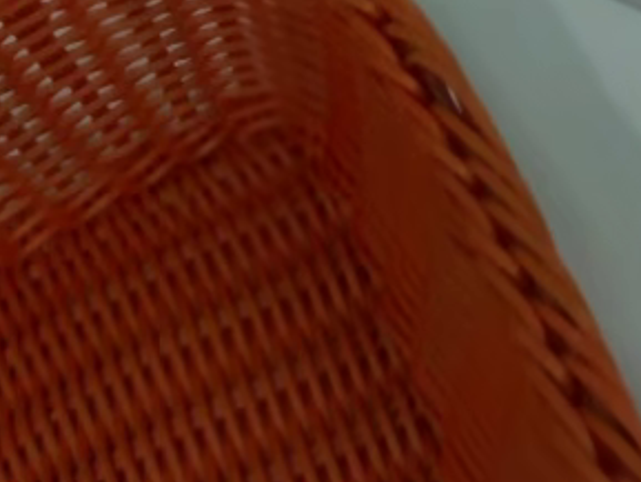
**Checking: how far is the spot at column 375, row 216 from my camera right now?**
38.9 cm or so.

**Less than 16 cm between the lens and the spot at column 227, row 456?**
no

**Under 30 cm from the camera, the spot at column 236, row 132?**
no

